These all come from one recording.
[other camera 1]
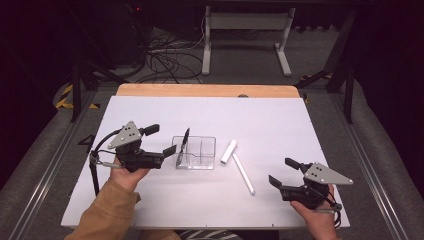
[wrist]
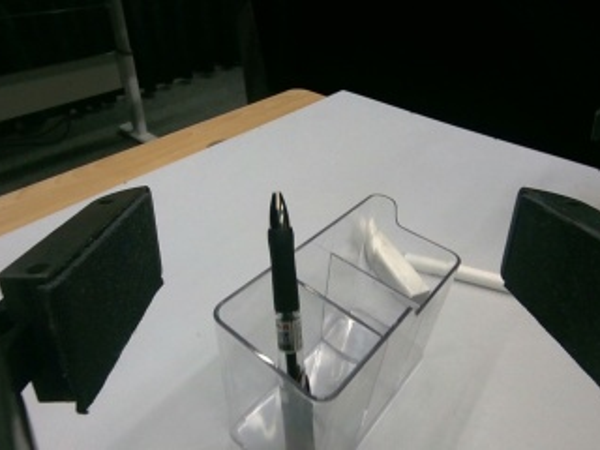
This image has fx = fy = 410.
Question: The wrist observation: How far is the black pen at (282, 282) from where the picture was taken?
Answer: 0.181 m

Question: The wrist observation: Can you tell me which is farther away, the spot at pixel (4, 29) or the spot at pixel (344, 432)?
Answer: the spot at pixel (4, 29)

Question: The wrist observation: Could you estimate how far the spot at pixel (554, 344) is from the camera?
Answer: 0.285 m

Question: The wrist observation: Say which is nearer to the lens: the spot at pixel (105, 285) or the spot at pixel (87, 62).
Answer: the spot at pixel (105, 285)

